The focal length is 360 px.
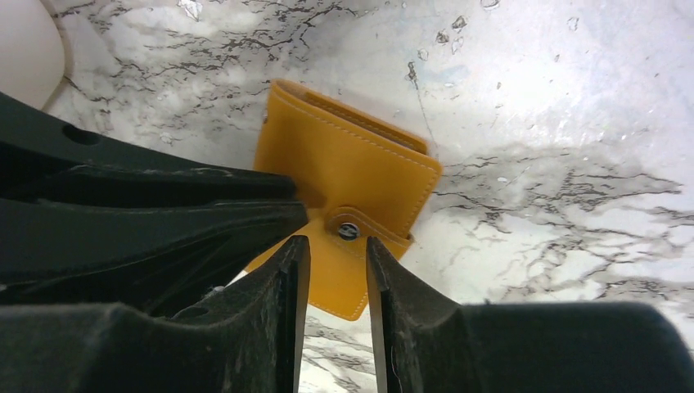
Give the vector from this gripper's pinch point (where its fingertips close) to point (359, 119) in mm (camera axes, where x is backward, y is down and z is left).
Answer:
(0, -52, -10)

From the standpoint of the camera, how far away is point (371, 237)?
153mm

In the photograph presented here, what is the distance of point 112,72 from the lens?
7.00 inches

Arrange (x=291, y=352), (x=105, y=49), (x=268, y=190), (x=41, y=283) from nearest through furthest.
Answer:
(x=41, y=283), (x=291, y=352), (x=268, y=190), (x=105, y=49)

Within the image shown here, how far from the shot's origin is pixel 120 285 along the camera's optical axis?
0.113 metres

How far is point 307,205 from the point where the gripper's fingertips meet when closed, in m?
0.025

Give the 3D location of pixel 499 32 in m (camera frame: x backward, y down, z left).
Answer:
(-0.125, -0.059, -0.053)

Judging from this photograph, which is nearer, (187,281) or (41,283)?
(41,283)

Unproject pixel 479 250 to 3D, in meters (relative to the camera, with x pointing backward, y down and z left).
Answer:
(-0.169, 0.025, -0.063)

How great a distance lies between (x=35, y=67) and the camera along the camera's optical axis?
0.168m

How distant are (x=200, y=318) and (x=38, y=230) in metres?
0.048

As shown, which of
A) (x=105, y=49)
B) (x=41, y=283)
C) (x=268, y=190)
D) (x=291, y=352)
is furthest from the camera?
(x=105, y=49)

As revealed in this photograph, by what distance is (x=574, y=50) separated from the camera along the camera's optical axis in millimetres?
121

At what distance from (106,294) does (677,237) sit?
0.212 m

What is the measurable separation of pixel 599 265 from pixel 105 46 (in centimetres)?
25.3

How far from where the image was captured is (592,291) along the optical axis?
163mm

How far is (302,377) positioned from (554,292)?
7.26 inches

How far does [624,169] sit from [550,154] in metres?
0.027

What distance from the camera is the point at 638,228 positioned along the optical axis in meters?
0.144

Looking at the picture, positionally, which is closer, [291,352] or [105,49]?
[291,352]

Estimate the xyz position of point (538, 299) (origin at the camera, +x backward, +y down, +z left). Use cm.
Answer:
(-17.3, 5.0, -9.3)

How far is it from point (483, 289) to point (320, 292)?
0.083m

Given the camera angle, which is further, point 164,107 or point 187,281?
point 164,107

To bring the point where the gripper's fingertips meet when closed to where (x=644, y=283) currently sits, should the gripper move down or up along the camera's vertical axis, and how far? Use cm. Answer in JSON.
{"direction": "down", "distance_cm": 1.9}

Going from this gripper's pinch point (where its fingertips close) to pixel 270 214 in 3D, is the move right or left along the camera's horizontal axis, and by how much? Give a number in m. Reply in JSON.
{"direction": "left", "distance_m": 0.024}

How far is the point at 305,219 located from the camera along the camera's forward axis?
0.150 metres

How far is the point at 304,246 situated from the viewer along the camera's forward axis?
0.491 ft
